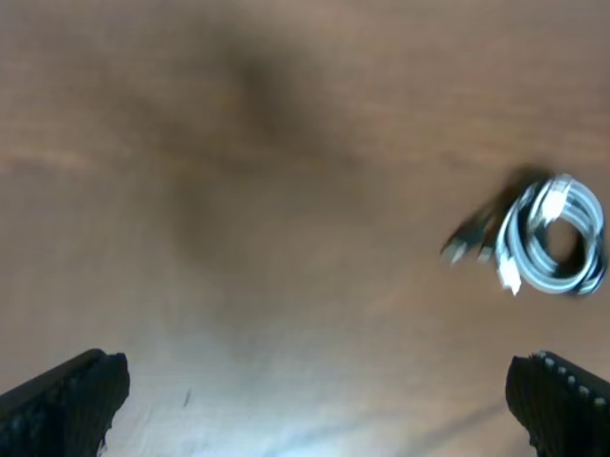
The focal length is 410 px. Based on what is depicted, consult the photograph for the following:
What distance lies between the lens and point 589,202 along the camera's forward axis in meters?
0.319

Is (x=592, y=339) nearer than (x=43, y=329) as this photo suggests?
No

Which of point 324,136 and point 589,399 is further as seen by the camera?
point 324,136

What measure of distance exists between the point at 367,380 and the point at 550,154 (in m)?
0.246

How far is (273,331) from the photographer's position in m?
0.284

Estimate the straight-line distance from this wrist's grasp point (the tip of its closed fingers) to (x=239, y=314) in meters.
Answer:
0.194

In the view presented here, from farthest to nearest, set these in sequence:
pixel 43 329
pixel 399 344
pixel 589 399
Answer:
1. pixel 399 344
2. pixel 43 329
3. pixel 589 399

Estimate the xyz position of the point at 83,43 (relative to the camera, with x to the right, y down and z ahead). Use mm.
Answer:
(-156, -130, 294)

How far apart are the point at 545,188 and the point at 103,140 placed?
12.75 inches

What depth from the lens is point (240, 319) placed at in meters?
0.281

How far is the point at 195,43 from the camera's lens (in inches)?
12.11

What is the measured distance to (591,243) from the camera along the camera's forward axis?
1.048 feet

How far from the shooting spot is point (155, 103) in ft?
0.970

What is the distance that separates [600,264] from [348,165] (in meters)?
0.219

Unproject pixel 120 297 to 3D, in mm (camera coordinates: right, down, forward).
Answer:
(-120, 45, 272)

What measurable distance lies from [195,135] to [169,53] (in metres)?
0.064

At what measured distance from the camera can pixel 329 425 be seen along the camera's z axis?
0.919 feet

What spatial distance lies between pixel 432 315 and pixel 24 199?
29.1 cm

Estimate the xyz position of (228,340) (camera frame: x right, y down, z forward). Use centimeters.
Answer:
(-5.1, 7.5, 27.8)

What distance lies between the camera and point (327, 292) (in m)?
0.294

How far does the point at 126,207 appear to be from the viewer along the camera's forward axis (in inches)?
11.06

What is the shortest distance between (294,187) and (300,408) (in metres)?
0.154

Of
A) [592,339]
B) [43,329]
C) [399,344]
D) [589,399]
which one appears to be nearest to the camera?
[589,399]

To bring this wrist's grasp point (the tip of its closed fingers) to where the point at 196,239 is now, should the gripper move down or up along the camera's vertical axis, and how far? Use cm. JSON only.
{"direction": "up", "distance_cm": 2.6}

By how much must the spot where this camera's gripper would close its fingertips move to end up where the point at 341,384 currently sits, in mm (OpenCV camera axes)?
(23, 74, 190)

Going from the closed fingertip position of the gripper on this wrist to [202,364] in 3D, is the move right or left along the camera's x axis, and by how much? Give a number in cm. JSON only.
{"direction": "left", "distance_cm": 7.0}

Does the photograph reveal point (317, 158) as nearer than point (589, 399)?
No
